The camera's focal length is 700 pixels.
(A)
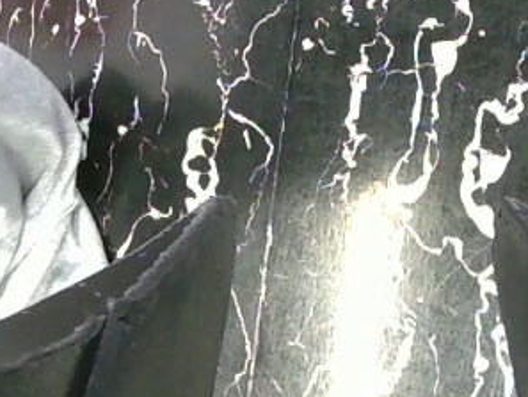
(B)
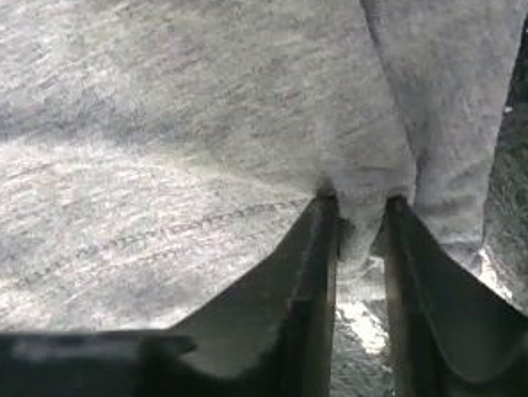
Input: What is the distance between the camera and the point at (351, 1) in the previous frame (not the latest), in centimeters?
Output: 37.3 centimetres
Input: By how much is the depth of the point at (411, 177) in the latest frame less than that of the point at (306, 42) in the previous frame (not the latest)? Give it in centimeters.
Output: 25.6 centimetres
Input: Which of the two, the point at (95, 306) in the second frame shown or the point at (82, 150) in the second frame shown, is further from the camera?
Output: the point at (95, 306) in the second frame shown
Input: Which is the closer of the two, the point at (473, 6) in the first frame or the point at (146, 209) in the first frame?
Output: the point at (473, 6) in the first frame
